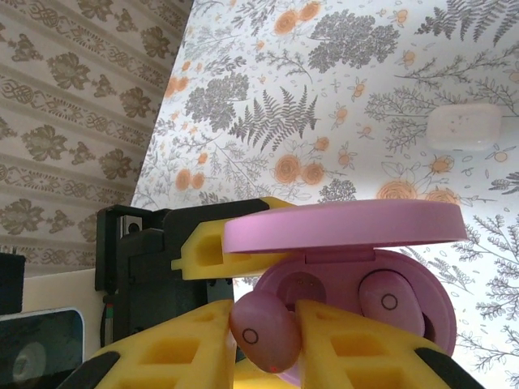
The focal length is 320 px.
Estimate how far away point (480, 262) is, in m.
0.28
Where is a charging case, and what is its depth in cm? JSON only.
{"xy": [340, 225], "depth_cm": 6.3}
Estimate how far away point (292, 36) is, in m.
0.47
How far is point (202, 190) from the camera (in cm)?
52.1
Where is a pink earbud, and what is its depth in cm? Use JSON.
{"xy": [261, 328], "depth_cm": 7.7}
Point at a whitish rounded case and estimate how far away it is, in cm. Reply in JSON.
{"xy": [462, 126], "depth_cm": 28.9}
